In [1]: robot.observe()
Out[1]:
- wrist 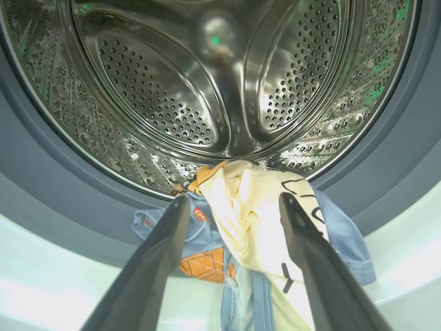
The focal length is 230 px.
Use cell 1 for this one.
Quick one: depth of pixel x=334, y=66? roughly 372 millimetres
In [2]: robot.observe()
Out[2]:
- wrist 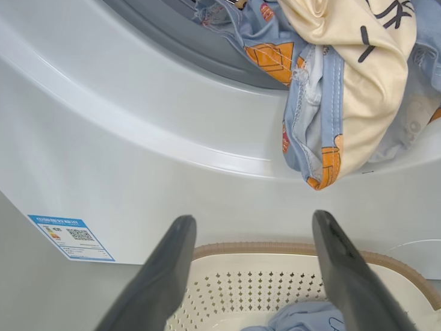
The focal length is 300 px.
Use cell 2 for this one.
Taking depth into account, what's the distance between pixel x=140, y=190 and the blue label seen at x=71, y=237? roughly 150 millimetres
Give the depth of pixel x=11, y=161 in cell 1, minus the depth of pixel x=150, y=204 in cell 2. -168 millimetres
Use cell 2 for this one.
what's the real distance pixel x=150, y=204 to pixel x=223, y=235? roughly 88 millimetres
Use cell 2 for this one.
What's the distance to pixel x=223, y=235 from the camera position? roughly 338 millimetres
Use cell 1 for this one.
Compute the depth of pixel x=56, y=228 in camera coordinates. roughly 150 millimetres
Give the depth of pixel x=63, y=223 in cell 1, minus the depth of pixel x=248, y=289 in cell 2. -202 millimetres
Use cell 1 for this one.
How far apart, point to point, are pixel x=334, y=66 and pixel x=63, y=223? roughly 423 millimetres
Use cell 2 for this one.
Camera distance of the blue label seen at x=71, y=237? roughly 383 millimetres
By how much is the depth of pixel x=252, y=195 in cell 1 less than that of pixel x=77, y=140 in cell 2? 91 millimetres
